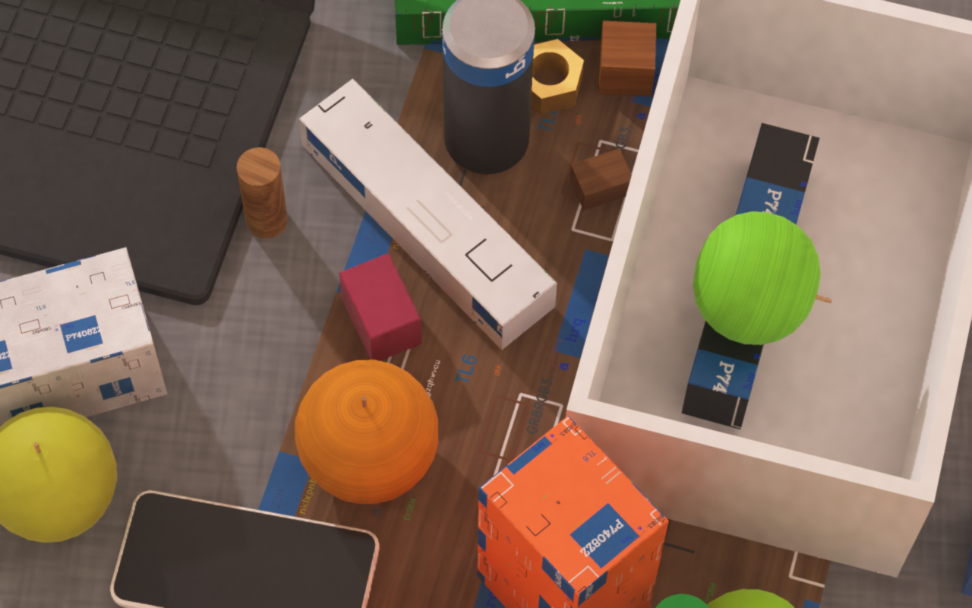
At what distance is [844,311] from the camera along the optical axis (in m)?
1.440

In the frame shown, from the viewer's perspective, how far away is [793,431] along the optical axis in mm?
1406

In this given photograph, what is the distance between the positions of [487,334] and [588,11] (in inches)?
8.62

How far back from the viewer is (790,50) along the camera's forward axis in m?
1.453

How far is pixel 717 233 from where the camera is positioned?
134.4 centimetres

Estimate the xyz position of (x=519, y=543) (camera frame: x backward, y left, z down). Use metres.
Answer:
(-1.247, -0.018, 0.125)

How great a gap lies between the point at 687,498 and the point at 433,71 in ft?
1.110

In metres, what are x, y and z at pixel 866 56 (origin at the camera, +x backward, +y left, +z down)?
(-1.437, -0.228, -0.148)

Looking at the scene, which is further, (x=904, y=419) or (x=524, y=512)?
(x=904, y=419)

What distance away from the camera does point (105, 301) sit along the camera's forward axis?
53.61 inches

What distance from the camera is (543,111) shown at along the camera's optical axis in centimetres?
149.7

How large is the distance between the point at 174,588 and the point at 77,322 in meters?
0.160

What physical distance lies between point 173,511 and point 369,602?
12.5 cm

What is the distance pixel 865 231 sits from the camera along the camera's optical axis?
1463 mm

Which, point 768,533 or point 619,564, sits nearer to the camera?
point 619,564

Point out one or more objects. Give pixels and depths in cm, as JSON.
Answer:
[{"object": "box", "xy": [567, 529], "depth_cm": 123.3}, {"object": "cube", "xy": [627, 58], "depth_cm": 148.0}]

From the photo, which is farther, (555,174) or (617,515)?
(555,174)

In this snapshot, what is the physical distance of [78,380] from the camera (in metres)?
1.362
